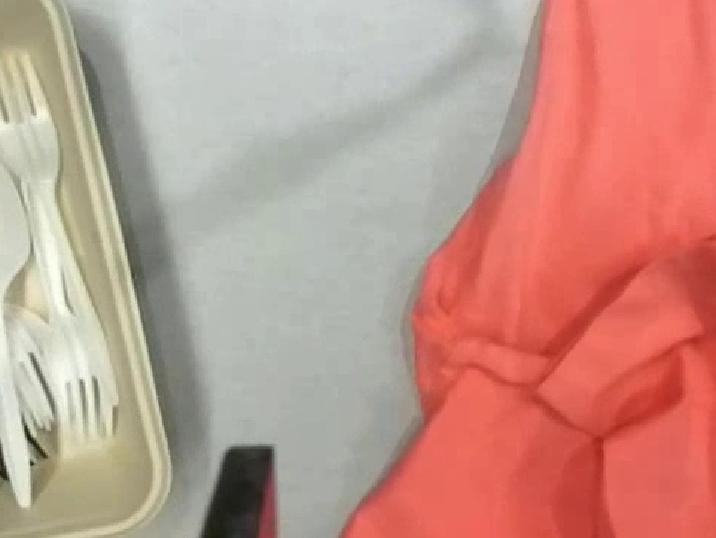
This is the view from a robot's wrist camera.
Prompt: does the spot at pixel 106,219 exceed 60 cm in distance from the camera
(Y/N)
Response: N.

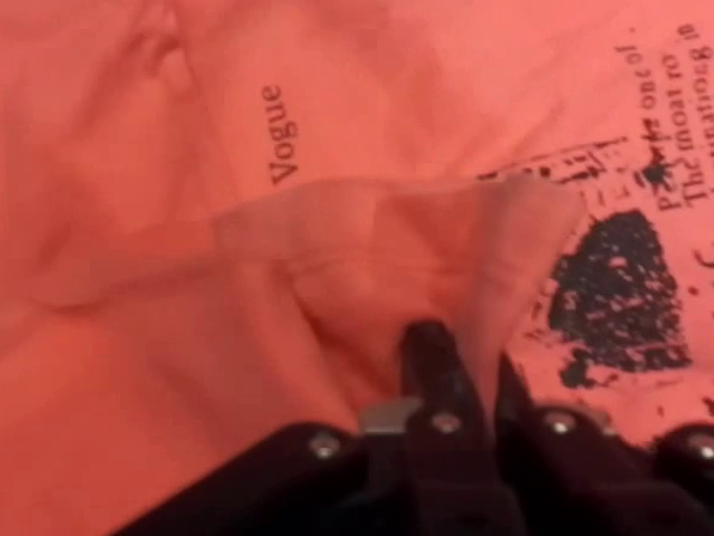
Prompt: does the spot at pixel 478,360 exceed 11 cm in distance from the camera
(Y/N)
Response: Y.

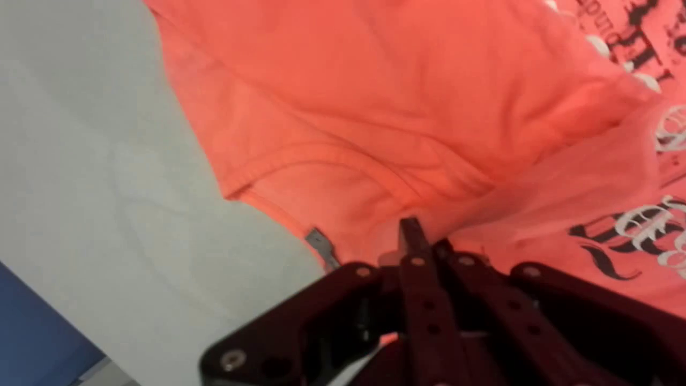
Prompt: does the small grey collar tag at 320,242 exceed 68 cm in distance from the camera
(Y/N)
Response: N.

